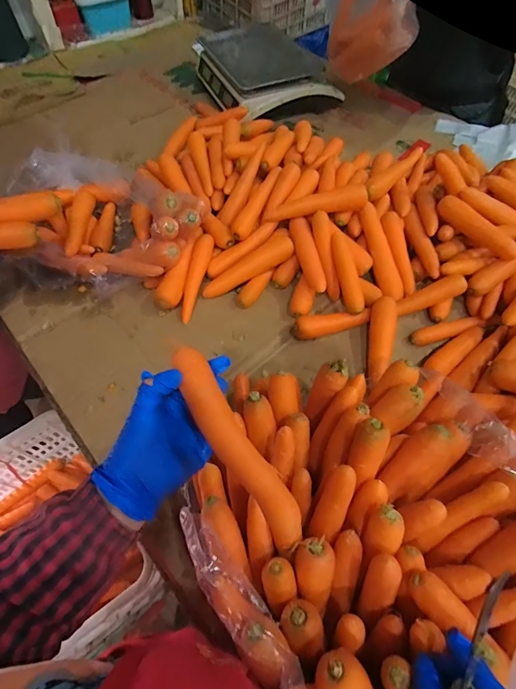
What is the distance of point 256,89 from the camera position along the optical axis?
3.083 feet

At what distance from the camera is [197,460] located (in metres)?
0.335

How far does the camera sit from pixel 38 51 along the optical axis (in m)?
1.239

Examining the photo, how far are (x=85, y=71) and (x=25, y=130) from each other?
34.2 centimetres

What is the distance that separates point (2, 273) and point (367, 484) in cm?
74.6

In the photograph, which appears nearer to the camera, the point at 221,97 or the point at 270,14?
the point at 221,97

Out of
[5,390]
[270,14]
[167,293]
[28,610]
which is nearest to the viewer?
[28,610]

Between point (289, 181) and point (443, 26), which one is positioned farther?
point (443, 26)

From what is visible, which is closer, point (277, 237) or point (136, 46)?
point (277, 237)

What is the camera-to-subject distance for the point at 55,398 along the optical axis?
0.599 meters

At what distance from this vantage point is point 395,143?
96.6cm

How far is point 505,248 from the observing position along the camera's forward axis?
636 mm

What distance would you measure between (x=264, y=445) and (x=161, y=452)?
0.164 meters

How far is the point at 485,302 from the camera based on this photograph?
647 millimetres

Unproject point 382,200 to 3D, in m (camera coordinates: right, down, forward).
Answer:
(0.237, -0.276, 0.719)

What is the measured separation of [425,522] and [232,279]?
48.5 centimetres

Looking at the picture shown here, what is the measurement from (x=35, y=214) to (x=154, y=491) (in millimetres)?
463

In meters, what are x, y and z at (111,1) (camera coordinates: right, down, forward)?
(-0.498, -1.167, 1.283)

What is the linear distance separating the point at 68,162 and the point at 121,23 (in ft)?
3.200

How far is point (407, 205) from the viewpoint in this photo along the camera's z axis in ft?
2.293

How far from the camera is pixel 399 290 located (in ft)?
2.164

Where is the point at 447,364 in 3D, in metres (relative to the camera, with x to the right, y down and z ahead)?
(0.300, 0.032, 0.596)

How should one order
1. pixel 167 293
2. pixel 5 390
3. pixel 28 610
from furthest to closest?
pixel 5 390
pixel 167 293
pixel 28 610
